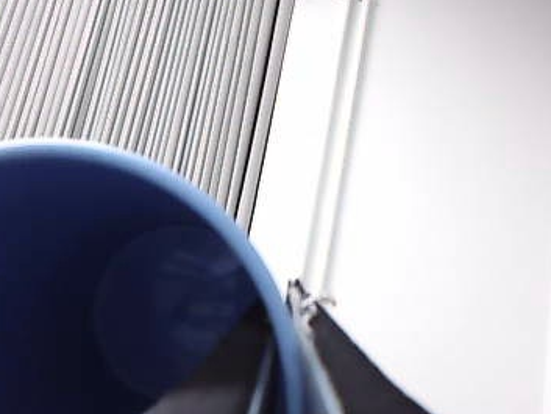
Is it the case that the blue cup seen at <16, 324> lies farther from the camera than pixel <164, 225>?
No

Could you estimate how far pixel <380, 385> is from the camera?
3.8 inches

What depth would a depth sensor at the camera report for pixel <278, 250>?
52.4 inches

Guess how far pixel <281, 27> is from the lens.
57.7 inches

